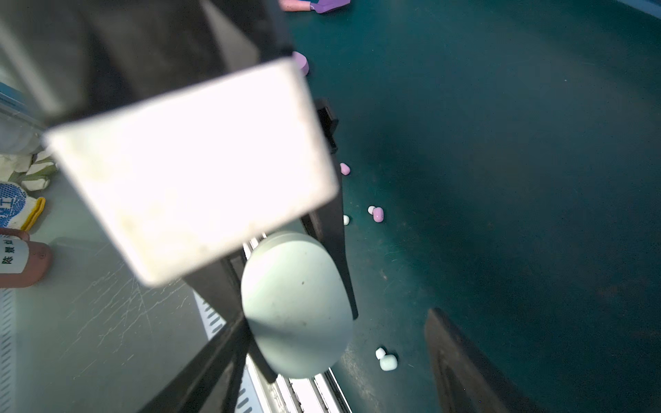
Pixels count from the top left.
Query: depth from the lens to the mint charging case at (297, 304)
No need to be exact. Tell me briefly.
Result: Approximately 91 millimetres.
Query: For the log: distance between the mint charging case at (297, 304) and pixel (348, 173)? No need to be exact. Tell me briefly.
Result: ~316 millimetres
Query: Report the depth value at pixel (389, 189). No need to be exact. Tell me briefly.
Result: 372 millimetres.
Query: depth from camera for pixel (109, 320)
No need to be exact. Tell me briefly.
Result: Roughly 392 millimetres from the viewpoint.
